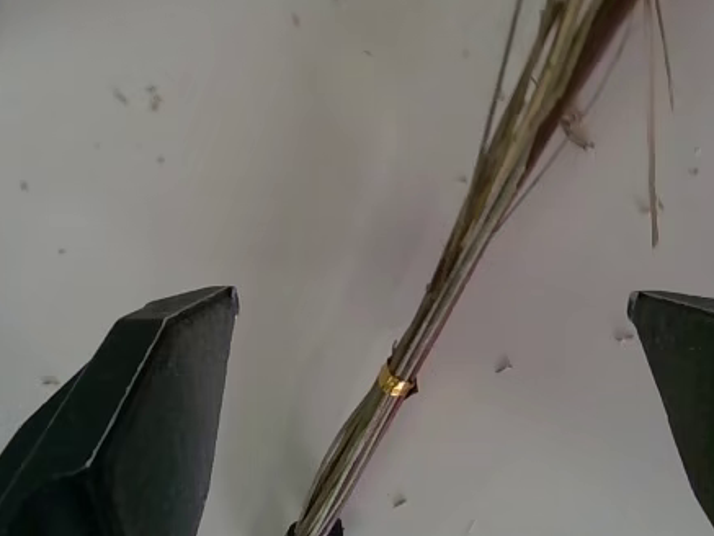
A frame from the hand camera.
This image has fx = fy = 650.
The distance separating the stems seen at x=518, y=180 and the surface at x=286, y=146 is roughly 59 millimeters.
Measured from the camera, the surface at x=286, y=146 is 161 millimeters away.
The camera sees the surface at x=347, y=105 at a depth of 160 millimeters.
